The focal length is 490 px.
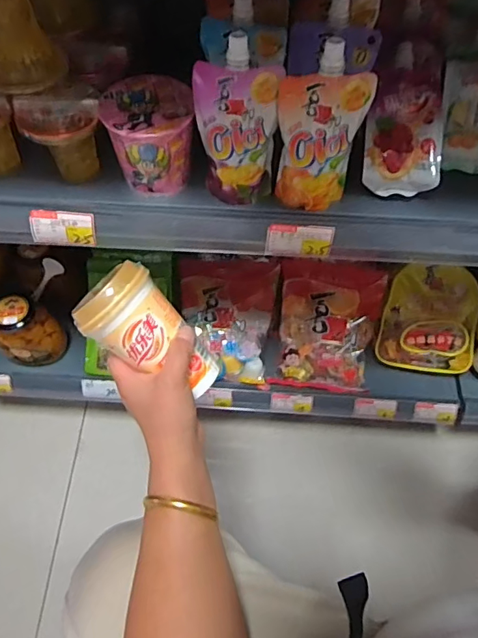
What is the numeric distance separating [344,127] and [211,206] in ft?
0.537

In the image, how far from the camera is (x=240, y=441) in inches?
37.31

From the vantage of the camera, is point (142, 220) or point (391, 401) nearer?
point (142, 220)

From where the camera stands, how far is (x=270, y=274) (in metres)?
0.857

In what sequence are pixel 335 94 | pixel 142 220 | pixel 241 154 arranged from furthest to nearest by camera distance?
pixel 142 220, pixel 241 154, pixel 335 94

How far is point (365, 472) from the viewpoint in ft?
3.110

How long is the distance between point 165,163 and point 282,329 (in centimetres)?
41.3

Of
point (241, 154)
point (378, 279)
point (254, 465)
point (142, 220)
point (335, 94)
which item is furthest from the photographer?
point (254, 465)

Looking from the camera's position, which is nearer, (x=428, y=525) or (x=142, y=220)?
(x=142, y=220)

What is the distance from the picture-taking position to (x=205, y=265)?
2.818 feet

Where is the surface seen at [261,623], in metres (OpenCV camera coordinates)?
(0.020, 0.278, 0.451)

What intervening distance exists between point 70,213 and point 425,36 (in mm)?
464

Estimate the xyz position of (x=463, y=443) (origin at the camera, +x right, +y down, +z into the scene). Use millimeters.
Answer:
(452, 251, 997)

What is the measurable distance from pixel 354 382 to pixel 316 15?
557 mm

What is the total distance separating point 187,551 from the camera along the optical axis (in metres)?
0.398

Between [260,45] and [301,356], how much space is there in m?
0.496

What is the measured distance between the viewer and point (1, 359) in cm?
86.0

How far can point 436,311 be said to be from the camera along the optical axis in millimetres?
829

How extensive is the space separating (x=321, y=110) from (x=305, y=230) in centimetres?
13.3

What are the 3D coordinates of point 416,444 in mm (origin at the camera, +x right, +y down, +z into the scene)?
(354, 250, 988)

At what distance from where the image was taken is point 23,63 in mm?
490

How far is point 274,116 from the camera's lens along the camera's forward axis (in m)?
0.467

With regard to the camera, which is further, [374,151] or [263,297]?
[263,297]
